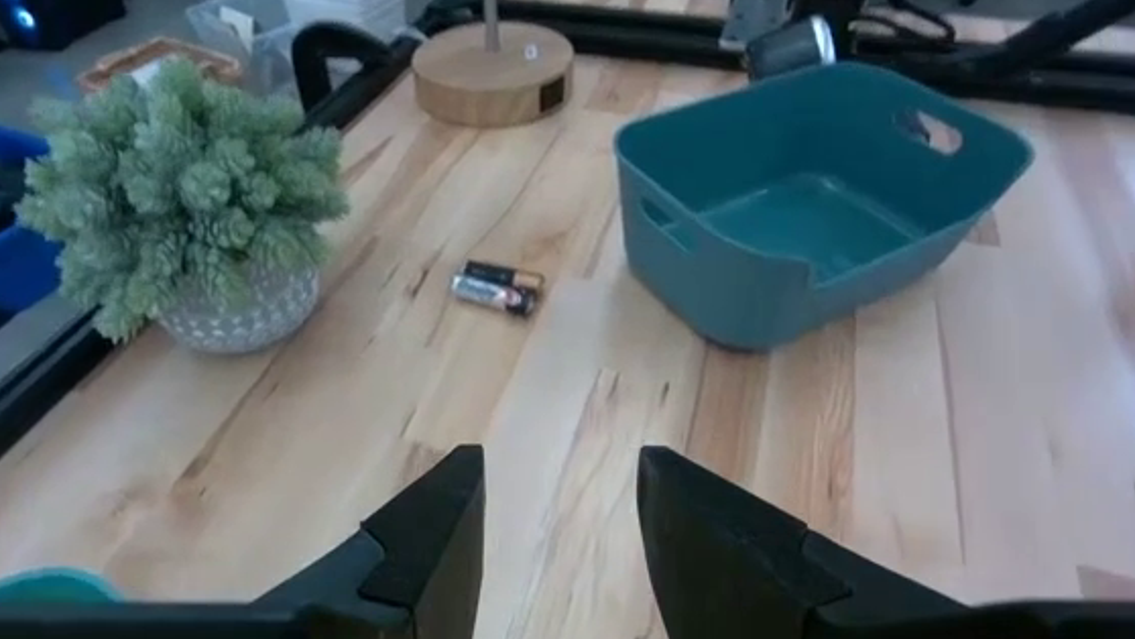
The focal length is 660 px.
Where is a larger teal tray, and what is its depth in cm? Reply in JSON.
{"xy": [794, 202], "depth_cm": 44.6}
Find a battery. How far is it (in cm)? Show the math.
Pixel: (505, 298)
Endpoints: (453, 284), (534, 305)
Size in the image = √((534 - 453)² + (305 - 284)²) = 84 px
Actual size ≈ 5.1 cm
Depth = focal length × actual size / size in the image = 660 × 5.1 / 84 = 40.1 cm
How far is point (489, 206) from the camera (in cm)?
46.4
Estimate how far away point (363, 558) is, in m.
0.07
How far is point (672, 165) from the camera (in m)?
0.41
